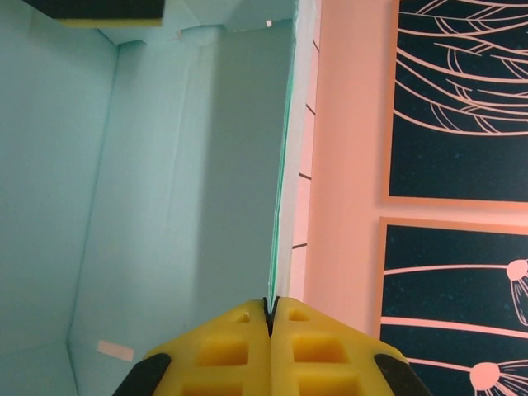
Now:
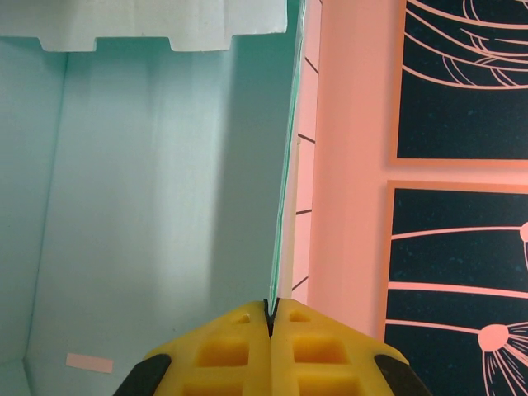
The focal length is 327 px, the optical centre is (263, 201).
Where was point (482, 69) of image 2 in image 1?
[466, 116]
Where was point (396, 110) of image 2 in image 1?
[388, 150]
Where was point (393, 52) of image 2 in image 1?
[385, 97]
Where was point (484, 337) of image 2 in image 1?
[476, 376]
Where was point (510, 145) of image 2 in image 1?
[494, 187]
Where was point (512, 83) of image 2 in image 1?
[495, 130]
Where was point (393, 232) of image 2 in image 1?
[386, 267]
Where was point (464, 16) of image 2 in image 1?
[448, 68]
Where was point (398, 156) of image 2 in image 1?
[390, 194]
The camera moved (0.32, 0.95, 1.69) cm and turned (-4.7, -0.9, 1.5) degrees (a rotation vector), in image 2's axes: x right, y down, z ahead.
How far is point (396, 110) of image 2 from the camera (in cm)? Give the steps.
Match in image 1: (388, 150)
Lens distortion: small
With the camera's turn undone = (388, 150) rotated by (4.7, 0.9, -1.5) degrees = (394, 118)
Disparity in y = 118 - 110 = 8 px, too small to triangulate
Depth: about 46.7 cm
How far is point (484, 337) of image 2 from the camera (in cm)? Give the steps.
Match in image 1: (476, 376)
Lens distortion: small
With the camera's turn undone = (476, 376) rotated by (4.7, 0.9, -1.5) degrees = (479, 339)
Disparity in x = 479 - 484 = -5 px, too small to triangulate
Depth: about 43.4 cm
